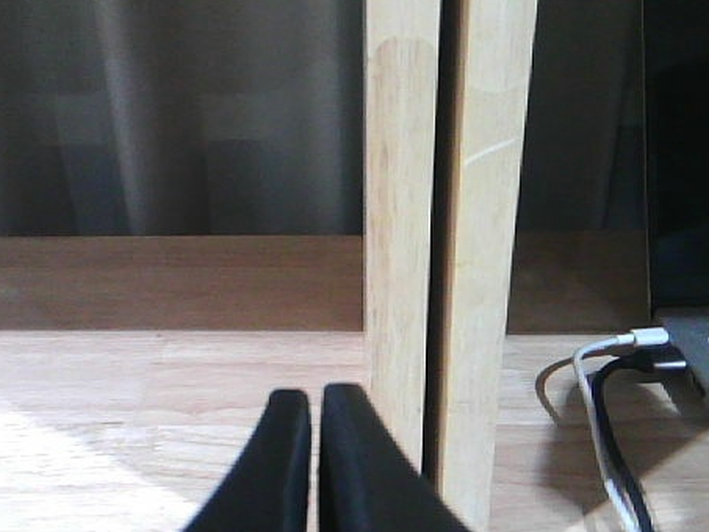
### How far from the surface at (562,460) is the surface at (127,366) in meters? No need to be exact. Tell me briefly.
Best guess: 0.22 m.

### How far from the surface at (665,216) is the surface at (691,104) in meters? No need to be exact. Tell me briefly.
Best guess: 0.06 m.

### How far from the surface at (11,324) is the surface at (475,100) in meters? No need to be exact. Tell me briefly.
Best guess: 0.34 m.

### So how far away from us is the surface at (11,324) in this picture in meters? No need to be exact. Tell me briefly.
That's 0.44 m.

